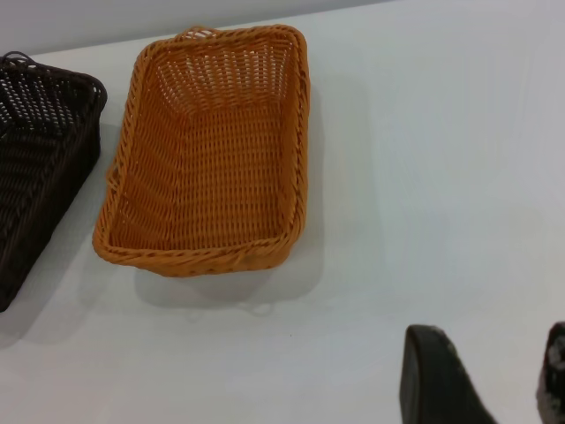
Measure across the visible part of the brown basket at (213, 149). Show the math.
Actual size ~ 20.4 cm
Edges: (118, 147), (307, 153)
Apparent size = sqrt((307 - 118)**2 + (153 - 147)**2) = 189 px
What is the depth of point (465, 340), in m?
0.500
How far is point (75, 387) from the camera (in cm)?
53.8
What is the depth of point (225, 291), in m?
0.567
